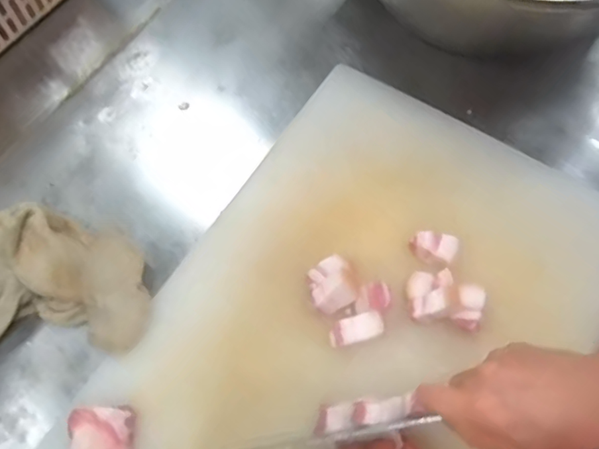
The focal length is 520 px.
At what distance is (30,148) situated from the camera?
23.23 inches

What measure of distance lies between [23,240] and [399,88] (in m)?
0.41

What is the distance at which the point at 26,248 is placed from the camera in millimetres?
488

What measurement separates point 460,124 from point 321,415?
0.32 meters

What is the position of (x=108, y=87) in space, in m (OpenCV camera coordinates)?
(-0.222, -0.160, 0.608)

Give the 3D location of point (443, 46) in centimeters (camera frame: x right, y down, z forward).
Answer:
(15.9, -19.7, 57.5)

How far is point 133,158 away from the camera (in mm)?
566

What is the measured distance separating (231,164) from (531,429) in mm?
377

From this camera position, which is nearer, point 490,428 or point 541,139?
point 490,428

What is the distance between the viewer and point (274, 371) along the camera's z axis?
44.7cm

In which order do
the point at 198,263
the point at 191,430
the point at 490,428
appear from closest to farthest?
the point at 490,428, the point at 191,430, the point at 198,263

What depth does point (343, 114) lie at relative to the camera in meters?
0.54

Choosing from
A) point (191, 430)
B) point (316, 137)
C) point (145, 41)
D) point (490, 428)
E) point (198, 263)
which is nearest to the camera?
point (490, 428)

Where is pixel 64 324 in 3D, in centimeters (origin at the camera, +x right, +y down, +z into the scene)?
(-22.3, 9.5, 49.4)

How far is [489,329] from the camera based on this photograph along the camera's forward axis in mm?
444

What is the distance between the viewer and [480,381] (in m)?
0.33

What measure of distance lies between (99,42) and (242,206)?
0.39 meters

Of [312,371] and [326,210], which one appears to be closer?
[312,371]

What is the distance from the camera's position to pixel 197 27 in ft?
2.03

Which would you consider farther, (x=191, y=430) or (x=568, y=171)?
(x=568, y=171)

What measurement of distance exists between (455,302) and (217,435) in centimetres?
22.8

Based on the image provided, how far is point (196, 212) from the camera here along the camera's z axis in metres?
0.54

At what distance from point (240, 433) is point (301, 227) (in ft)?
0.63
